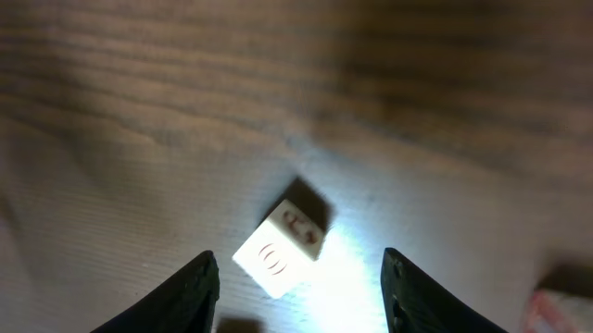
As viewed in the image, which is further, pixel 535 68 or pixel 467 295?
pixel 467 295

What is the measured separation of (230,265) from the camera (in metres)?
0.181

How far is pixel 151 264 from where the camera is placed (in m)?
0.197

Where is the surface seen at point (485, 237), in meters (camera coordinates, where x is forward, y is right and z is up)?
(0.141, 0.090, -0.034)

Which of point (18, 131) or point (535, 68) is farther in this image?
point (18, 131)

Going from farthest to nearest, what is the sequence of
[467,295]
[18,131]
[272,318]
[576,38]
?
[18,131] → [272,318] → [467,295] → [576,38]

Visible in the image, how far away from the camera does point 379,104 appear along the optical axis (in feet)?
0.467

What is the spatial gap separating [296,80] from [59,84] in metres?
0.155

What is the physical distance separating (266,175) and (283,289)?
0.059 meters

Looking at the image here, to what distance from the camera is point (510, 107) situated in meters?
0.129

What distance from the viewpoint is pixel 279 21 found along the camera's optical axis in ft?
0.482

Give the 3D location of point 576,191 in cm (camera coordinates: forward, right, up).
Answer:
(12.8, 12.2, -1.2)

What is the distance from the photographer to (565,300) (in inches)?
5.40

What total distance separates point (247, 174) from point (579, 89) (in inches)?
6.02

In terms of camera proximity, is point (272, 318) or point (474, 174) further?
point (272, 318)

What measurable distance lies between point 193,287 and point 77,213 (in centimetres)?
18.1

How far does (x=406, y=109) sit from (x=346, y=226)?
0.214 ft

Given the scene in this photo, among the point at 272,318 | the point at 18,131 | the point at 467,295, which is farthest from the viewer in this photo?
the point at 18,131

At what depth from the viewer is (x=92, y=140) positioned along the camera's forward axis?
0.624ft

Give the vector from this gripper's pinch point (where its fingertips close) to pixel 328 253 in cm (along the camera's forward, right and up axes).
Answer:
(6.8, 1.9, -1.3)

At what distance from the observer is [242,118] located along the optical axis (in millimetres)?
161

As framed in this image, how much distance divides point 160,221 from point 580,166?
0.217 meters

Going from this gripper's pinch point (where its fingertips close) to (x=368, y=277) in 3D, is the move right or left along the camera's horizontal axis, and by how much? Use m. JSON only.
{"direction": "right", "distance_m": 0.040}

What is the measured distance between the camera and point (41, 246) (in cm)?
22.1

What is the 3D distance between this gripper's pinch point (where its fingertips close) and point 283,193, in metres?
0.071

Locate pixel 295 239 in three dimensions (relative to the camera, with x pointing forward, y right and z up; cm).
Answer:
(13.8, 0.1, -3.4)

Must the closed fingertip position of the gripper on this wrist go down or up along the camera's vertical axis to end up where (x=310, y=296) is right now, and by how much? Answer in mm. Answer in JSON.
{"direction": "down", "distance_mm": 40}
